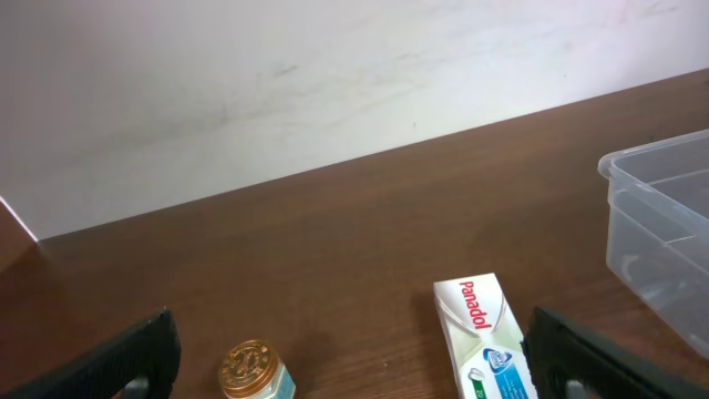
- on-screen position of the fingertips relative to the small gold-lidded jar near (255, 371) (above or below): Above.
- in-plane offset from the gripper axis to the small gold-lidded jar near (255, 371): Left by 6.5 centimetres, down by 13.1 centimetres.
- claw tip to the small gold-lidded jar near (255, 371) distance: 17.2 centimetres.
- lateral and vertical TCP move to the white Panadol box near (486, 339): Right by 8.9 centimetres, down by 11.9 centimetres.
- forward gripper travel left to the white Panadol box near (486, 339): 10.6 centimetres.
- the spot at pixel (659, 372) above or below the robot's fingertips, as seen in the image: Below.
